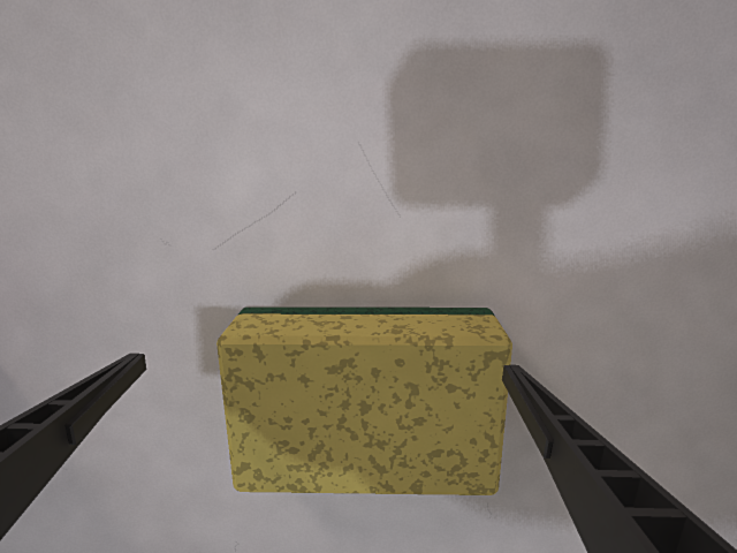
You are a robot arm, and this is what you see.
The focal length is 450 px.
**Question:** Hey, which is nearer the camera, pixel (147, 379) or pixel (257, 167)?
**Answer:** pixel (257, 167)

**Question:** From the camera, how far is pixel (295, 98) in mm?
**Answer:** 141

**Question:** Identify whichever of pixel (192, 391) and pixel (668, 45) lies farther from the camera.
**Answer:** pixel (192, 391)

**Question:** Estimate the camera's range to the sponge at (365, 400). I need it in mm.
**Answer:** 140

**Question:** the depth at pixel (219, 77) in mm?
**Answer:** 140

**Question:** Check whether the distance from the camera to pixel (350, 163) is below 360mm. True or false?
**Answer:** True

